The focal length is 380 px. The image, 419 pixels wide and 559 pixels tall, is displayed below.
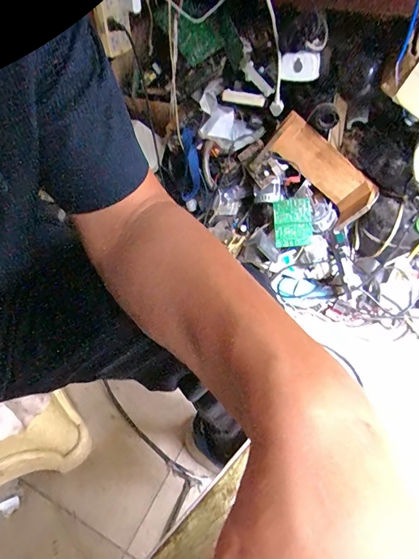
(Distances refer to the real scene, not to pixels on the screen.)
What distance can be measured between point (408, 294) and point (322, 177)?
1.226ft

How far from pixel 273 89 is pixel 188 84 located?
215mm

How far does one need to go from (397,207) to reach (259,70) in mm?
464

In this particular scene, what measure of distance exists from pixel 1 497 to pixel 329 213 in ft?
3.183

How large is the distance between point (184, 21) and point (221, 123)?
24.8 cm

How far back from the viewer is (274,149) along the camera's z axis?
1.037 m

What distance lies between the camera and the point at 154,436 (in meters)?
0.768

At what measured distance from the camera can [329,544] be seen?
0.340 feet

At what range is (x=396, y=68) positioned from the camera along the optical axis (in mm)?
763

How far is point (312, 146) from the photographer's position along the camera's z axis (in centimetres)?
96.2

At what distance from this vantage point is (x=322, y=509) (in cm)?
11.0

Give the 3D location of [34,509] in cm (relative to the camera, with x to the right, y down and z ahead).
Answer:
(-31.7, 41.6, 68.3)

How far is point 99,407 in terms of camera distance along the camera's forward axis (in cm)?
80.4

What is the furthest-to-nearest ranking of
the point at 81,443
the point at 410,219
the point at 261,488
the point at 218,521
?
1. the point at 410,219
2. the point at 81,443
3. the point at 218,521
4. the point at 261,488

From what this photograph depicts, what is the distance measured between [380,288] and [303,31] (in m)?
0.624

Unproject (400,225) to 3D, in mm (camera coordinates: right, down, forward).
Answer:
(465, -132, 917)

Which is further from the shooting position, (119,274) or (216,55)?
(216,55)

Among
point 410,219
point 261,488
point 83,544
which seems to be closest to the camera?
point 261,488

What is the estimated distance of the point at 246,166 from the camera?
104.2 cm

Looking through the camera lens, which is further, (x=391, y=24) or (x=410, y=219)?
(x=410, y=219)

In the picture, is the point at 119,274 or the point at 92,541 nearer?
the point at 119,274

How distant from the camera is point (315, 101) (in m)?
0.924

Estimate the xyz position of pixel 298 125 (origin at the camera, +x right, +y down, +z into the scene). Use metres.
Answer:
(0.222, -0.386, 0.944)
